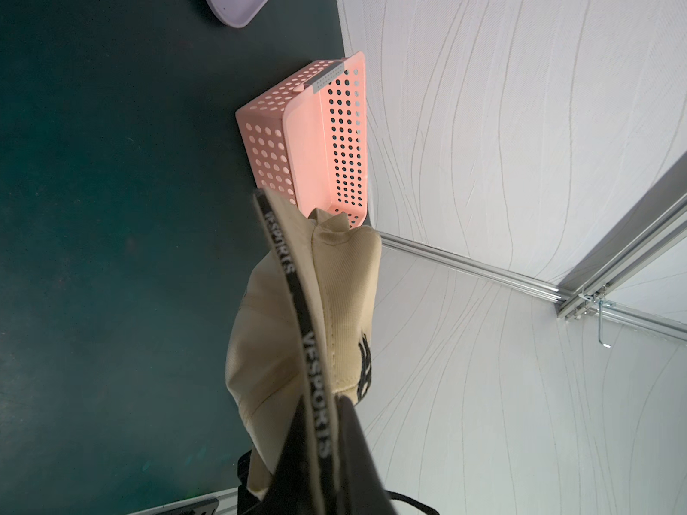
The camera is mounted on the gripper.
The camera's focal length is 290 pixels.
the spot at x=160, y=385 vs the spot at x=463, y=389 farther: spot at x=463, y=389
the spot at x=285, y=161 compared to the spot at x=584, y=320, nearer: spot at x=285, y=161
the spot at x=186, y=237 or the spot at x=448, y=474 in front: spot at x=186, y=237
